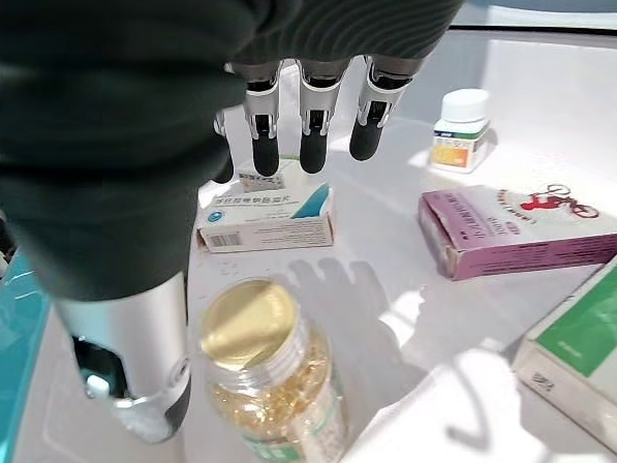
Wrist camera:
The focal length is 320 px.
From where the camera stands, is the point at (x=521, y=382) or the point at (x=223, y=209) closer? the point at (x=521, y=382)
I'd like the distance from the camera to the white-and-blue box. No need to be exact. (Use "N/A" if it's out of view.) approximately 27 centimeters
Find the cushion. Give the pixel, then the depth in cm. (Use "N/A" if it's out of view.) N/A
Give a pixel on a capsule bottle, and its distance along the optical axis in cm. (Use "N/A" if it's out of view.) (x=271, y=384), 11 centimeters
